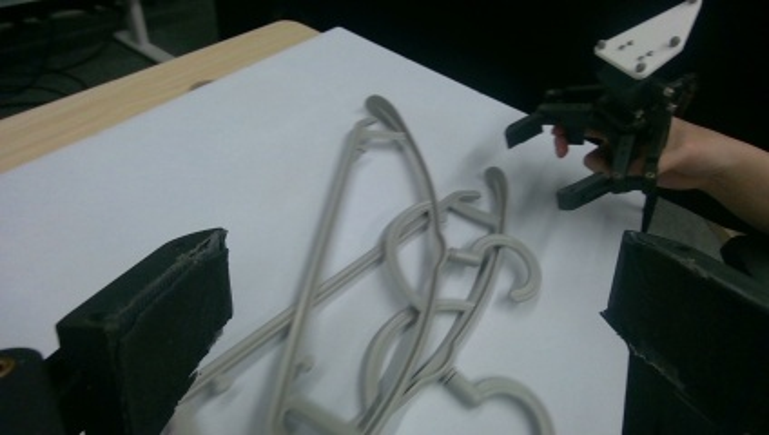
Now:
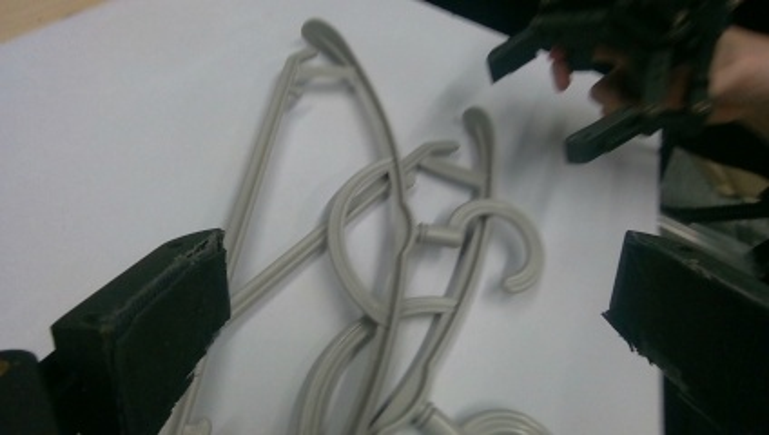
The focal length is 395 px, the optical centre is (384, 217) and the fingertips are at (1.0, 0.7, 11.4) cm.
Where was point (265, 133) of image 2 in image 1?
[340, 177]
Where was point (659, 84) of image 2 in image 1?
[625, 157]
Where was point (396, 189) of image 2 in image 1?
[433, 222]
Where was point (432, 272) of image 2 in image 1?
[458, 283]
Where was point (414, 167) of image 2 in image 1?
[446, 209]
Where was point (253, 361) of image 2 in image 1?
[333, 330]
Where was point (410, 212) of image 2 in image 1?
[444, 239]
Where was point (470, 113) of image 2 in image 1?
[490, 170]
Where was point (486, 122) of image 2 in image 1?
[503, 178]
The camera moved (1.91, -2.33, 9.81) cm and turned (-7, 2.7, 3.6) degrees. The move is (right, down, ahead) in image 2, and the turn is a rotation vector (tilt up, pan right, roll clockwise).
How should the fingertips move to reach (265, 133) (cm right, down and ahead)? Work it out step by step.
In image 1: (340, 177)
Lens distortion: small
Corrected for the turn = (340, 177) rotated by (7, -2.7, -3.6) degrees = (316, 131)
Shift in x = 316 - 265 = 51 px
Pixels from centre = 316 - 384 = -68 px
Depth = (focal length * move right - pixels from centre * move ahead) / shift = (395 * 1.91 - (-68) * 9.81) / 51 = (754.45 - (-667.08)) / 51 = 1421.53 / 51 = 27.9 cm
Right of the camera = (x - centre x) * depth / focal length = (265 - 384) * 27.9 / 395 = -8.4 cm
Down from the camera = (y - centre y) * depth / focal length = (133 - 217) * 27.9 / 395 = -5.9 cm
From the fingertips = (right, down, depth) - fingertips = (-8.4, -5.9, 27.9) - (1.0, 0.7, 11.4) = (-9.4, -6.6, 16.5) cm
Is that point where the fingertips would close? no
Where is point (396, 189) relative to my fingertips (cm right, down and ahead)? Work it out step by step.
In image 1: (433, 222)
Lens distortion: small
Corrected for the turn = (433, 222) rotated by (7, -2.7, -3.6) degrees = (413, 171)
Shift in y = 171 - 189 = -18 px
Pixels from centre = 171 - 217 = -46 px
Depth = (focal length * move down - pixels from centre * move ahead) / shift = (395 * (-2.33) - (-46) * 9.81) / (-18) = (-920.35 - (-451.26)) / (-18) = -469.09 / (-18) = 26.1 cm
Right of the camera = (x - centre x) * depth / focal length = (396 - 384) * 26.1 / 395 = 0.8 cm
Down from the camera = (y - centre y) * depth / focal length = (189 - 217) * 26.1 / 395 = -1.9 cm
From the fingertips = (right, down, depth) - fingertips = (0.8, -1.9, 26.1) - (1.0, 0.7, 11.4) = (-0.2, -2.6, 14.7) cm
Is that point where the fingertips would close? no
